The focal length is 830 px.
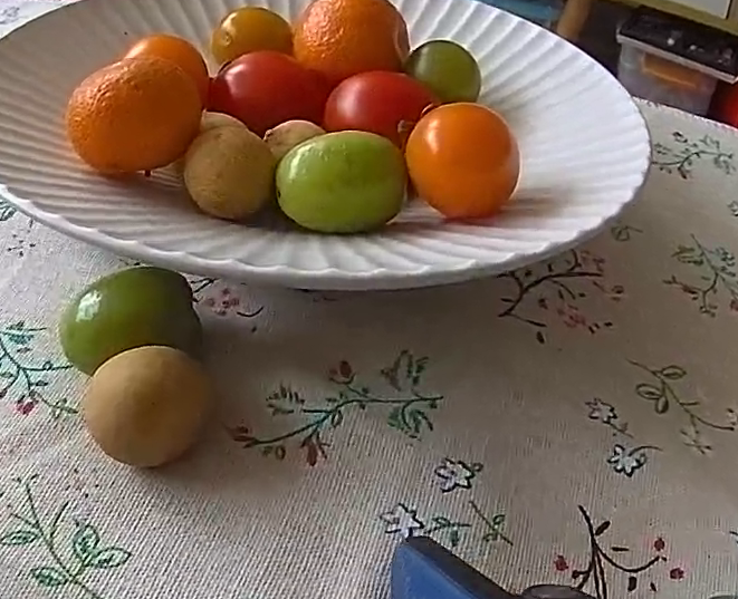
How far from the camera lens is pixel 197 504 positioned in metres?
0.17

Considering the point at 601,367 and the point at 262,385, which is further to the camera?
the point at 601,367

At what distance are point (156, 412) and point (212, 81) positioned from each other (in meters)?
0.13

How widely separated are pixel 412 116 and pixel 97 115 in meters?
0.09

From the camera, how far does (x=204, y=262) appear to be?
0.16m

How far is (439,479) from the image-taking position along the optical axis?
179 millimetres

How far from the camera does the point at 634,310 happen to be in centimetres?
24.1

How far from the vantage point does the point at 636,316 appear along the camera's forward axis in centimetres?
23.9

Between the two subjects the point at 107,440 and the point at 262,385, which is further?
the point at 262,385

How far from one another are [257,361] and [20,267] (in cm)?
7.8

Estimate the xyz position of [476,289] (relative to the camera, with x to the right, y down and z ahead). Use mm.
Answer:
(30, -3, 232)

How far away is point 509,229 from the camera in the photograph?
0.20 metres

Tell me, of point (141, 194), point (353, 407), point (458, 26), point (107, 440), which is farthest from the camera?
point (458, 26)

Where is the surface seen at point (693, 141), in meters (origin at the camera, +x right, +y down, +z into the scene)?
(0.140, -0.067, 0.330)

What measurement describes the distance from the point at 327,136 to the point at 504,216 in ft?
0.16

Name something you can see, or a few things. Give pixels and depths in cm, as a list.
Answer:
- tan fruit (145, 406): 16.2 cm
- green fruit (128, 317): 17.9 cm
- floral tablecloth (734, 448): 20.2 cm
- white ribbed bowl (566, 92): 26.5 cm

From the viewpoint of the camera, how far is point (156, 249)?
0.16 metres

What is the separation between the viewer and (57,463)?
170 mm
